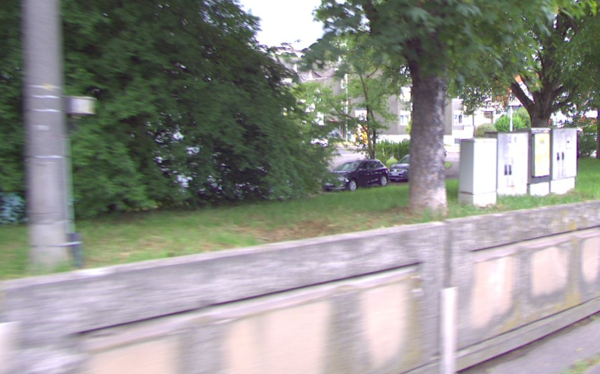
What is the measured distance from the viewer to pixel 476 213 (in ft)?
24.7

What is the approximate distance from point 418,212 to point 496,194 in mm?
2936

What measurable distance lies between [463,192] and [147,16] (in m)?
5.68

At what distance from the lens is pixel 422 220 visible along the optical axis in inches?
273

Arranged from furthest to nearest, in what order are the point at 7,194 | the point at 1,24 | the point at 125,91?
the point at 7,194 → the point at 1,24 → the point at 125,91

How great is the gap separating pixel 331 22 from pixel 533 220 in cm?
433

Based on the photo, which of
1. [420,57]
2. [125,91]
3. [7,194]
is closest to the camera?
[420,57]

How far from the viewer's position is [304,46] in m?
5.64

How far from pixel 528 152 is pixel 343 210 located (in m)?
4.87

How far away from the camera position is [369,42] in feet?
18.1

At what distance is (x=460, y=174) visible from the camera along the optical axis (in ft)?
28.0

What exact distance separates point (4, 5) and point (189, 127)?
3300 mm

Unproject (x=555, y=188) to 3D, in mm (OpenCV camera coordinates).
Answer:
(5588, 50, 11116)

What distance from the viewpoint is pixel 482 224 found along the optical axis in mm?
7096

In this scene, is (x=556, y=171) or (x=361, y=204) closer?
(x=361, y=204)

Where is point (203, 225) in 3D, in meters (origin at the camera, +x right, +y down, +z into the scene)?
(-1.26, 0.48, 7.31)

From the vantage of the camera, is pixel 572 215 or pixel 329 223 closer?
pixel 329 223

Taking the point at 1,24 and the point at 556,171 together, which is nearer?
the point at 1,24

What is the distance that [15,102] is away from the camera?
25.8 ft

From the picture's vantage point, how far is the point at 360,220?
283 inches

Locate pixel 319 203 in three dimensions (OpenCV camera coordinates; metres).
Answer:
(0.37, 0.27, 9.34)

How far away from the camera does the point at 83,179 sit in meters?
6.98

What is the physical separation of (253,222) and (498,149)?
512 cm
